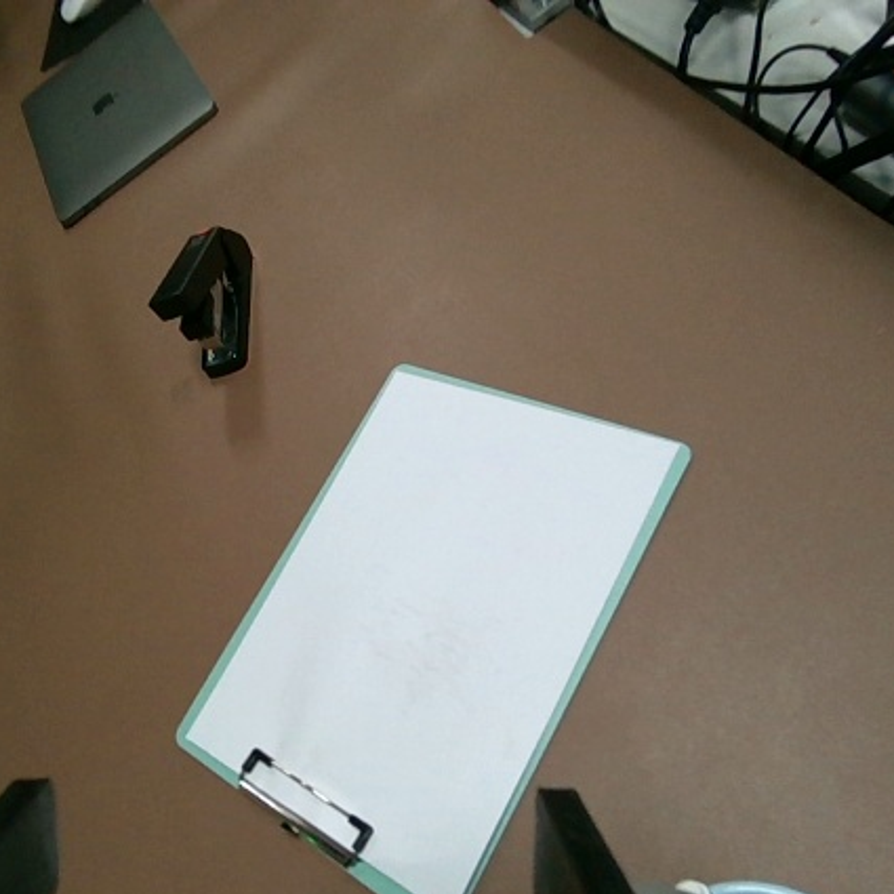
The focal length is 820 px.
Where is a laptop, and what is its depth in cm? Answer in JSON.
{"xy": [129, 95], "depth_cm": 93.7}
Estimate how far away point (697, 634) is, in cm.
43.4
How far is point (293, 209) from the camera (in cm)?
73.4
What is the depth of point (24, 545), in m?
0.69
